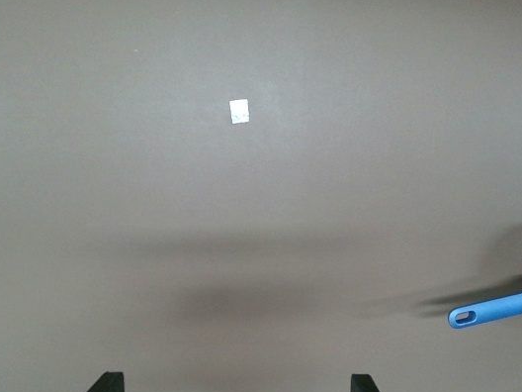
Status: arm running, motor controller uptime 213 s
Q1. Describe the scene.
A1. A plain grey-beige surface fills most of the view, with a small white patch near the upper middle. A blue handle with a hole in its end comes in from the right edge, and soft shadows fall across the lower part. Two dark gripper tips show at the bottom edge.

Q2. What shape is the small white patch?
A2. It is roughly square.

Q3. From the wrist camera view, how far is the small white tag @ [238, 112] from the fingertips? (in cm) No need to be exact.
A3. ~43 cm

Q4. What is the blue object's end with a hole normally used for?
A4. Holding it or hanging it up

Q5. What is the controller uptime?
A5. The motor controller uptime is 213 s.

